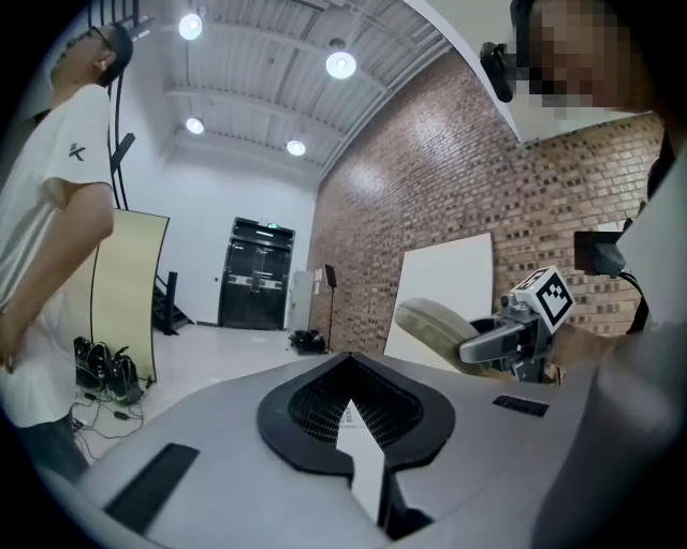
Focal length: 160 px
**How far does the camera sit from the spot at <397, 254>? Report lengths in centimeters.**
The spot at <397, 254> sits 188.2 centimeters from the camera.

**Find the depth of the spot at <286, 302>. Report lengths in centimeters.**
Seen from the camera, the spot at <286, 302> lies at a depth of 468.9 centimeters.

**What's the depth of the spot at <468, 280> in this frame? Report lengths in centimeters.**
Measured from the camera, the spot at <468, 280> is 103.7 centimeters away.

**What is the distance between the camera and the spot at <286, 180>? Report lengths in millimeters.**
Relative to the camera, the spot at <286, 180> sits at a depth of 4833 millimeters.

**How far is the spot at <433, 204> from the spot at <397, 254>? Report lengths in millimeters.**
Measured point to point, the spot at <433, 204> and the spot at <397, 254> are 693 millimeters apart.

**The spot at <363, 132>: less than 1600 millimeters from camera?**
No.

